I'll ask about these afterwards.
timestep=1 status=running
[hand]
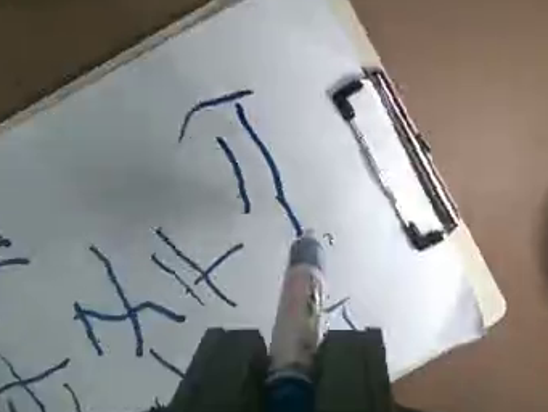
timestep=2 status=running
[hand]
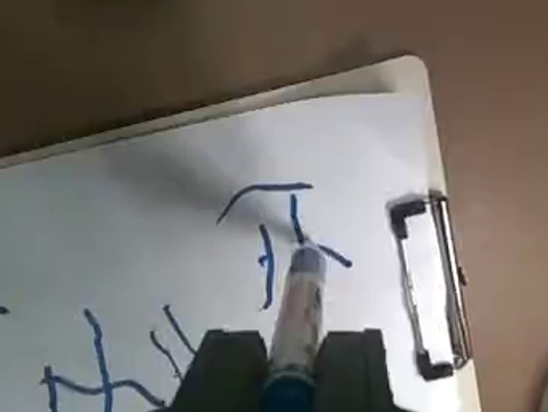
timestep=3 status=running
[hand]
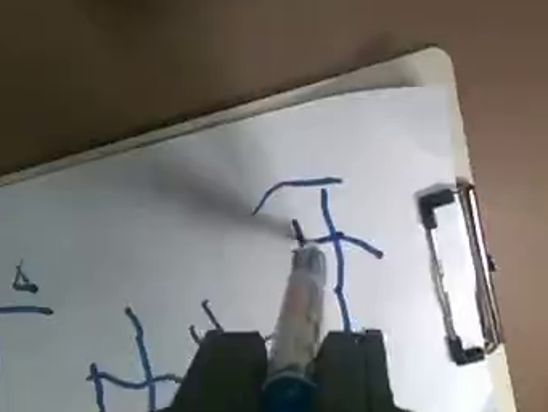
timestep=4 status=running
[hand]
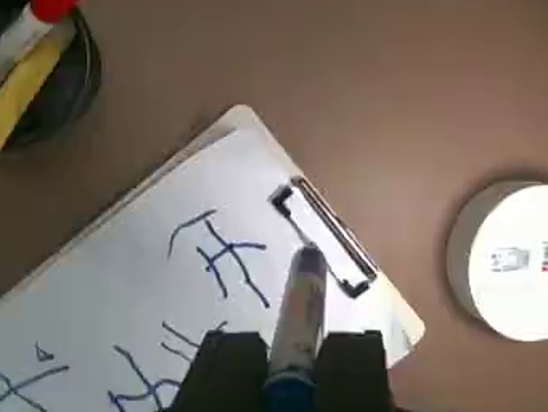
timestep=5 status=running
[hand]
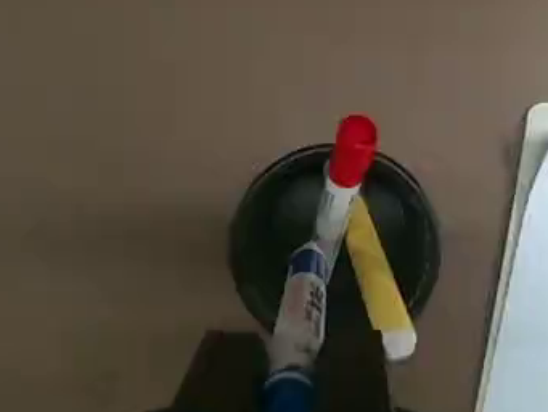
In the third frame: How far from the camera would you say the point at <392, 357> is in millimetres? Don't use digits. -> Three hundred eleven millimetres
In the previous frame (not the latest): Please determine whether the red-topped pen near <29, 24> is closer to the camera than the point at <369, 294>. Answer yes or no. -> Yes
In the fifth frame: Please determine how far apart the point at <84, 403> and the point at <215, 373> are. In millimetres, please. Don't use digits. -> Two hundred eighty-five millimetres
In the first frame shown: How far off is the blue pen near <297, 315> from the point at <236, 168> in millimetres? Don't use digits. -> One hundred fifty-four millimetres
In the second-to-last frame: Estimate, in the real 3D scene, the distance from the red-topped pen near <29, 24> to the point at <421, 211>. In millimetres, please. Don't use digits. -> Two hundred eighty-six millimetres
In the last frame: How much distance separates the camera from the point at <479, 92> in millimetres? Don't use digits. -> Three hundred forty-three millimetres
